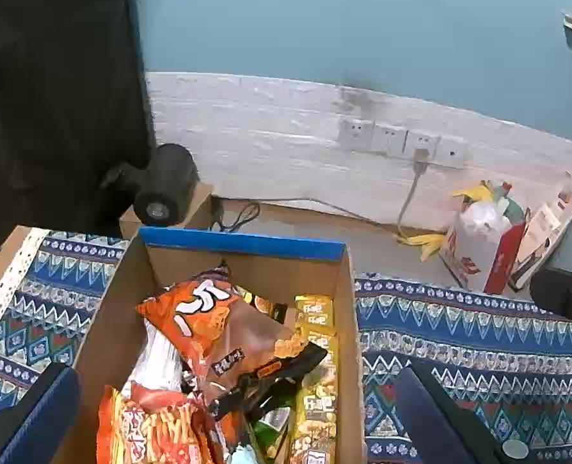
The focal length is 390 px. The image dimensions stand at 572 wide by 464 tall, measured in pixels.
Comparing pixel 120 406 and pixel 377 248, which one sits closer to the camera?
pixel 120 406

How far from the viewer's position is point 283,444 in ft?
0.980

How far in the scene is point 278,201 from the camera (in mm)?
1137

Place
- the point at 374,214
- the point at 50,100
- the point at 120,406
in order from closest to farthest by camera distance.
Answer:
the point at 120,406, the point at 50,100, the point at 374,214

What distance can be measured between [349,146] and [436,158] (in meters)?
0.231

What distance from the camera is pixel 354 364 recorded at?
30.1 cm

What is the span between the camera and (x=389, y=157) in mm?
982

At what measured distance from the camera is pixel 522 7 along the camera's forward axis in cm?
65.8

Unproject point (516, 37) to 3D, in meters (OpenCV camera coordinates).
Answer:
(0.542, -0.447, 0.709)

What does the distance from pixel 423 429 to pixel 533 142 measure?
102.8 centimetres

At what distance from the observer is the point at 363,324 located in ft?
1.449

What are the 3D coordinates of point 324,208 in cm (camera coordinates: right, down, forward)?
(11.0, -6.9, 112.7)

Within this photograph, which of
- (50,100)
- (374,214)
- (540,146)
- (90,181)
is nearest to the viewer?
(50,100)

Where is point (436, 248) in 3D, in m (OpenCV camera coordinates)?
(0.435, 0.044, 1.079)

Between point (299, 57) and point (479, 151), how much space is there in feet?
1.667

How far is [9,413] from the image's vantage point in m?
0.066

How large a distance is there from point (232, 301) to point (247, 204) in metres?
0.872

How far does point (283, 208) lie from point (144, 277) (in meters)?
0.754

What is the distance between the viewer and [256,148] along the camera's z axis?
1.028 meters

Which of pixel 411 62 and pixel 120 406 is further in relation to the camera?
pixel 411 62

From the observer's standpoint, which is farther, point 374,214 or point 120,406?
point 374,214

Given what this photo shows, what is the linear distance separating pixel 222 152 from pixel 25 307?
0.717 m

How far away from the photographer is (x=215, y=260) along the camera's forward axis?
424 millimetres
